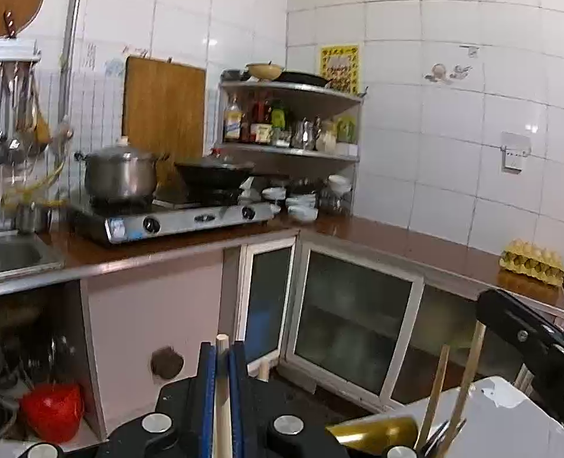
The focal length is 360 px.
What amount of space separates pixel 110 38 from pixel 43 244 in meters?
0.90

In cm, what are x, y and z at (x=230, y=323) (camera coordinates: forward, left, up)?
(132.9, 18.9, -35.2)

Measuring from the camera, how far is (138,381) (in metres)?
1.05

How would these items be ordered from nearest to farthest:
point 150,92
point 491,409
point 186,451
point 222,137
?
point 186,451
point 491,409
point 150,92
point 222,137

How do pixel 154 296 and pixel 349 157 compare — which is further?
pixel 349 157

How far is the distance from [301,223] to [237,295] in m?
0.46

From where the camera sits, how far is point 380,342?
1.34 m

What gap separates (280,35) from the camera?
6.671 feet

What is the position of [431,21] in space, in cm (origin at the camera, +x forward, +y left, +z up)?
(154.3, -80.4, 106.3)

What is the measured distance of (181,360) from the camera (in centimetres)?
120.7

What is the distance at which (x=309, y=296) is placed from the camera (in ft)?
5.03

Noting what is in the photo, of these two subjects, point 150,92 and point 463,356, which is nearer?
point 463,356

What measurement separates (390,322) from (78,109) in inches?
56.65

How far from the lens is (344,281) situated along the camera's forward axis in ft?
4.68

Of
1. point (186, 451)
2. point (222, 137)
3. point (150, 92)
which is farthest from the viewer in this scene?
point (222, 137)

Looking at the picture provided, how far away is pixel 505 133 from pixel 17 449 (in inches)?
74.56

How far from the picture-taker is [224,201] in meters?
1.37

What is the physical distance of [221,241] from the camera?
1165 mm

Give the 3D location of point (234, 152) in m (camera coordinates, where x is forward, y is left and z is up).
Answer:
(1.865, 0.237, 0.400)

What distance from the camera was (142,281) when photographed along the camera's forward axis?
997mm

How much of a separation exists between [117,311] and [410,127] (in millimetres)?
1553

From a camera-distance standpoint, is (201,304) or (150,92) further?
(150,92)

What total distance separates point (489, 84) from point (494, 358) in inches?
47.00
